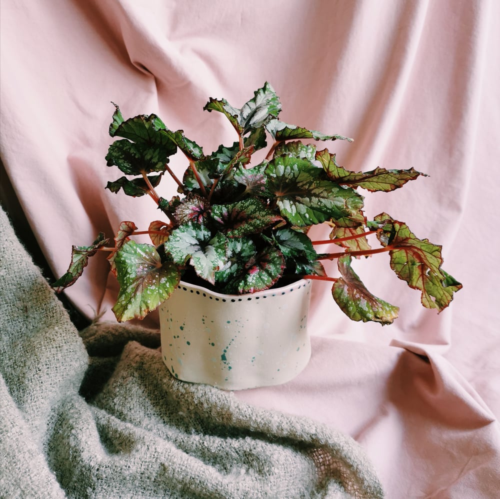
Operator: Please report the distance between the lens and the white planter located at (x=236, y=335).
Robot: 26.8 in
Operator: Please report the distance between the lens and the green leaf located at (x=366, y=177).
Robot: 24.9 in
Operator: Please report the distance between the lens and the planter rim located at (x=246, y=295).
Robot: 25.9 in
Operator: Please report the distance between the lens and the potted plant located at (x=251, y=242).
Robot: 26.1 in
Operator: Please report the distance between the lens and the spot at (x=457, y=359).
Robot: 34.8 in
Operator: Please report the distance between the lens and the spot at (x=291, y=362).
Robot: 28.6 in
